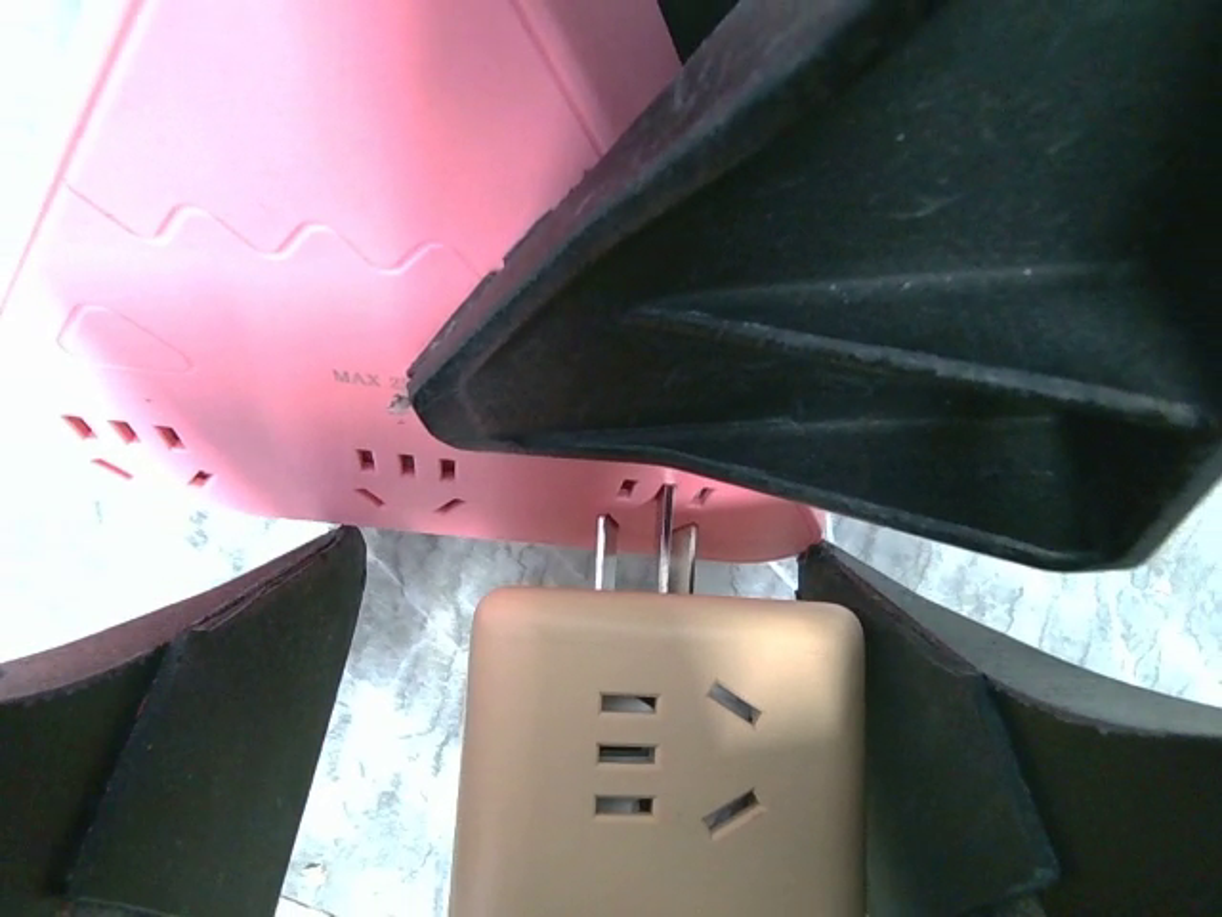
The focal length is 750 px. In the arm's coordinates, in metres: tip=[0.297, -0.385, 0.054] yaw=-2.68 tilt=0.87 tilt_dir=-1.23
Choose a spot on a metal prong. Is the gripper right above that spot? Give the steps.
Metal prong: at (608, 530)
Spot straight below the gripper: (578, 552)
Gap right in the picture ≈ 0.002 m
Gap up in the picture ≈ 0.007 m
Picture right, in the arm's axes = (cos(yaw), sin(yaw)) = (cos(-2.68), sin(-2.68)) = (-0.895, -0.445)
Picture up, in the arm's axes = (-sin(yaw), cos(yaw)) = (0.445, -0.895)
Move = gap right * picture right + gap up * picture up = 0.002 * (-0.895, -0.445) + 0.007 * (0.445, -0.895) = (0.001, -0.007) m
New position = tip + move = (0.297, -0.385) + (0.001, -0.007) = (0.298, -0.392) m
Distance to move = sqrt(0.001^2 + (-0.007)^2) = 0.007 m
Lined up (within 0.02 m)? 0.007 < 0.02, so yes
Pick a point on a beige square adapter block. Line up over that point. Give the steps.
Beige square adapter block: at (663, 744)
Spot straight below the gripper: (578, 552)
Gap right in the picture ≈ 0.004 m
Gap up in the picture ≈ -0.014 m
Picture right, in the arm's axes = (cos(yaw), sin(yaw)) = (cos(-2.68), sin(-2.68)) = (-0.895, -0.445)
Picture up, in the arm's axes = (-sin(yaw), cos(yaw)) = (0.445, -0.895)
Move = gap right * picture right + gap up * picture up = 0.004 * (-0.895, -0.445) + (-0.014) * (0.445, -0.895) = (-0.010, 0.011) m
New position = tip + move = (0.297, -0.385) + (-0.010, 0.011) = (0.287, -0.374) m
Distance to move = sqrt((-0.010)^2 + 0.011^2) = 0.015 m
Lined up already (within 0.02 m)? 0.015 < 0.02, so yes
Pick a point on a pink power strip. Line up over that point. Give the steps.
Pink power strip: at (294, 176)
Spot straight below the gripper: (578, 552)
Gap right in the picture ≈ -0.035 m
Gap up in the picture ≈ 0.046 m
Picture right, in the arm's axes = (cos(yaw), sin(yaw)) = (cos(-2.68), sin(-2.68)) = (-0.895, -0.445)
Picture up, in the arm's axes = (-sin(yaw), cos(yaw)) = (0.445, -0.895)
Move = gap right * picture right + gap up * picture up = -0.035 * (-0.895, -0.445) + 0.046 * (0.445, -0.895) = (0.052, -0.026) m
New position = tip + move = (0.297, -0.385) + (0.052, -0.026) = (0.349, -0.411) m
Distance to move = sqrt(0.052^2 + (-0.026)^2) = 0.058 m
Lined up already (within 0.02 m)? 0.058 >= 0.02, so no
